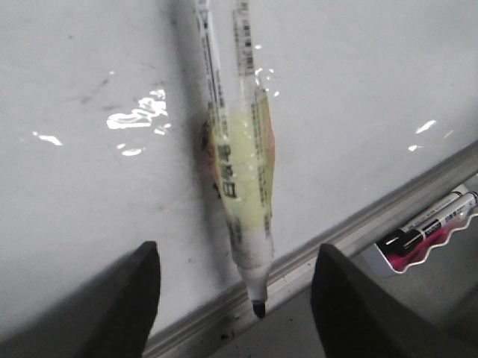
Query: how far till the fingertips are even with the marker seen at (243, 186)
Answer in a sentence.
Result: In the pointing direction, the distance still to close between the jaws and the marker seen at (243, 186) is 0.6 inches.
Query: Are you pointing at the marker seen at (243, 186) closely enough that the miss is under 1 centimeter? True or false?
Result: False
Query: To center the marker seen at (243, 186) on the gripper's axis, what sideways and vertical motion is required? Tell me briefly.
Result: Move the gripper 0.1 inches right and 0.9 inches up.
